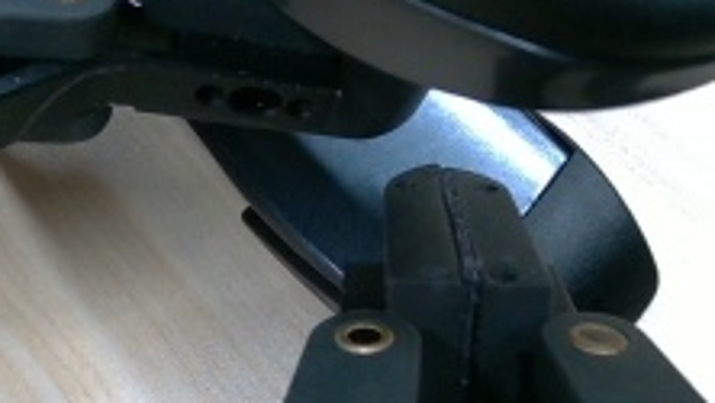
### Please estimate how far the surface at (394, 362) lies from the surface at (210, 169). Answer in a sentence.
They're about 8.4 cm apart.

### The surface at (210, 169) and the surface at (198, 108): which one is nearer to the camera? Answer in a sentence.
It looks like the surface at (198, 108) is nearer.

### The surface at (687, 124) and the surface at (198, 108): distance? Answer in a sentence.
I get 9.8 cm.

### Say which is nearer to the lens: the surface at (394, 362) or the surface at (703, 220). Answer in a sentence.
I'd say the surface at (394, 362).

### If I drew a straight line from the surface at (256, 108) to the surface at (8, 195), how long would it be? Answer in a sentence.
That's roughly 7.7 cm.

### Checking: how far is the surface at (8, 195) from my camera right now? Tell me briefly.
Looks like 13.9 cm.

